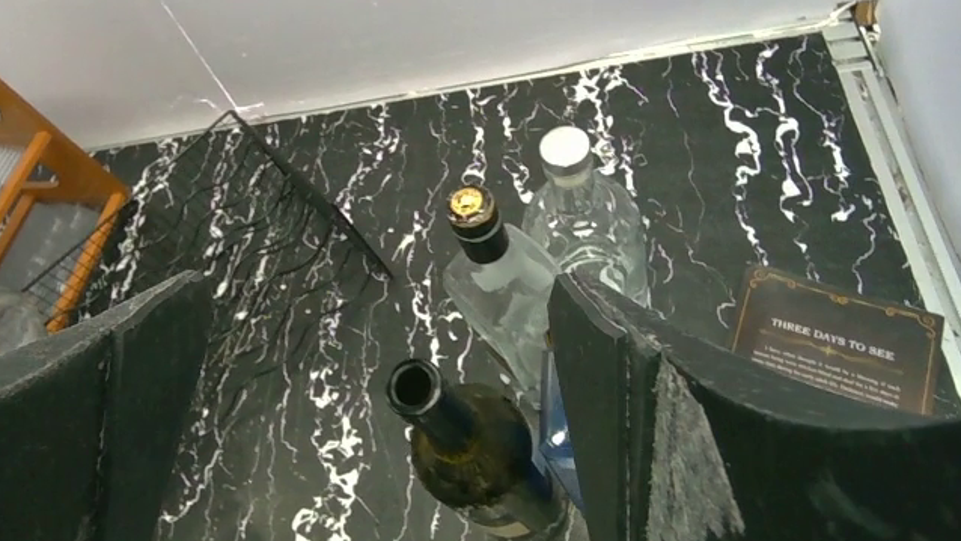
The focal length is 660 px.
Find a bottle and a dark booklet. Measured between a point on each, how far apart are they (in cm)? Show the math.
Bottle: at (478, 473), depth ≈ 36.5 cm
Dark booklet: at (842, 341), depth ≈ 51.7 cm
Offset across the image ≈ 30.9 cm
Depth offset = 51.7 − 36.5 = 15.2 cm
Straight-line distance = √(offset across the image² + depth offset²) = √(30.9² + 15.2²) = 34.4 cm
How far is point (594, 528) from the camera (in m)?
0.123
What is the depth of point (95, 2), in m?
0.788
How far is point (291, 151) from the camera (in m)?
0.850
